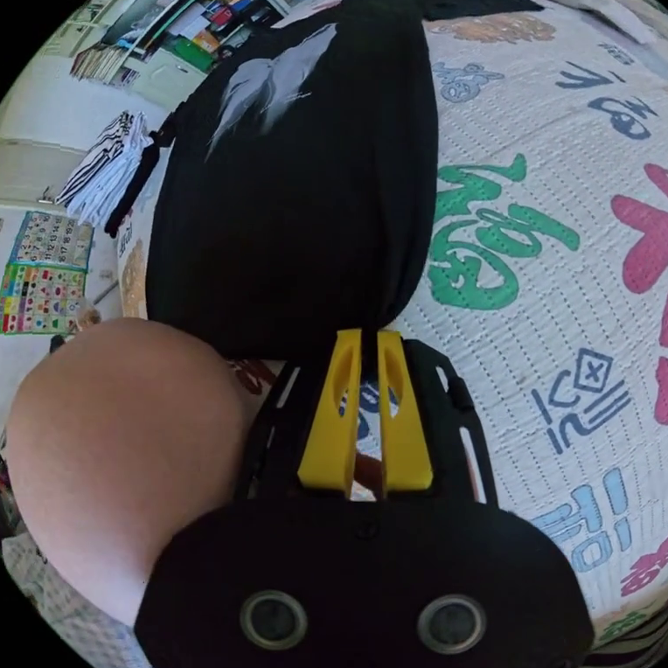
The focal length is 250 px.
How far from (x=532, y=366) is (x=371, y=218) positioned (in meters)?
0.132

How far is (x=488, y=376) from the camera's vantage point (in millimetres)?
115

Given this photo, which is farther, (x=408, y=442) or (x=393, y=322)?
(x=393, y=322)

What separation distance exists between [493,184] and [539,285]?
6.5cm

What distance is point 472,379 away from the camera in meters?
0.119

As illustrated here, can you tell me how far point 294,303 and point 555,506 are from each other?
22.8cm

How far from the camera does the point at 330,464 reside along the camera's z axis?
6.2cm

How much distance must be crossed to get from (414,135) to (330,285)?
0.387 ft

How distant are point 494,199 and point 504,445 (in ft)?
0.464

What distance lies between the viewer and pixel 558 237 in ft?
0.299

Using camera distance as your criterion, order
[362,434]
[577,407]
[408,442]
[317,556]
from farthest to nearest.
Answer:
[362,434]
[577,407]
[408,442]
[317,556]

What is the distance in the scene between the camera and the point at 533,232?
99 millimetres

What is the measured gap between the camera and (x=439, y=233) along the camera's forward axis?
0.126 m

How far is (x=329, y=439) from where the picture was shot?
68 mm

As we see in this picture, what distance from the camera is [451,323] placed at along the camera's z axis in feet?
0.410

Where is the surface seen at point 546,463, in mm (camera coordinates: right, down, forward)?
(120, 75, 95)

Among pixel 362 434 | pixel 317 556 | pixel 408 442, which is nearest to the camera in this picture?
pixel 317 556

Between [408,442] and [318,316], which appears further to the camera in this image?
[318,316]

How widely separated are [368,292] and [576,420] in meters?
0.148

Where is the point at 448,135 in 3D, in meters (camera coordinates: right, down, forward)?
(0.071, -0.133, 0.120)

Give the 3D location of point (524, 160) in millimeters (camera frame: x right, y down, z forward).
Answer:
(110, -106, 97)

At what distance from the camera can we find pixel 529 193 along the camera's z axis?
0.321 feet
